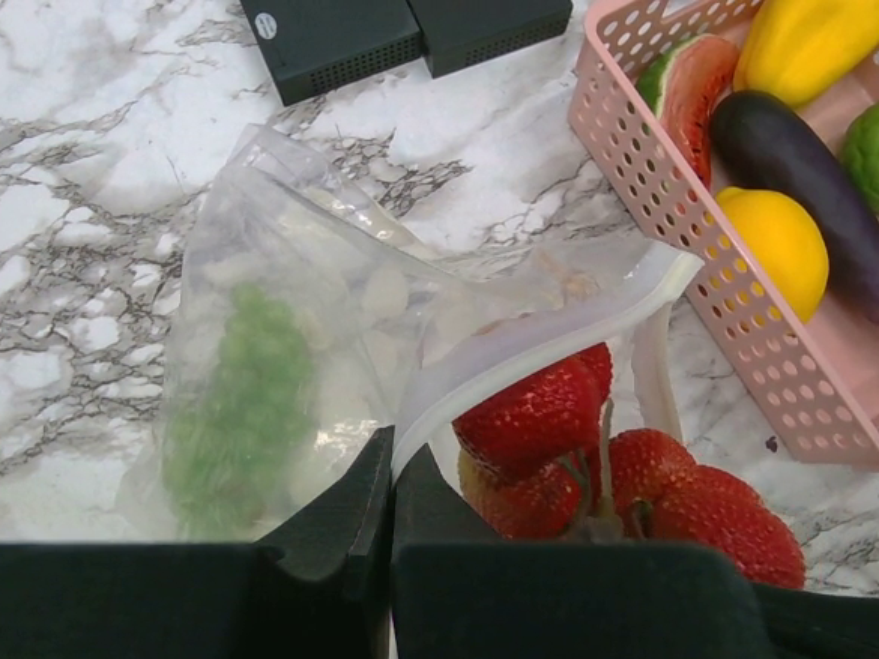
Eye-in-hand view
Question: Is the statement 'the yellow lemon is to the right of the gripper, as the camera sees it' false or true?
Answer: true

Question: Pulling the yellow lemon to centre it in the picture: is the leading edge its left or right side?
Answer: left

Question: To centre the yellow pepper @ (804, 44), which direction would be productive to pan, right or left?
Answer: right

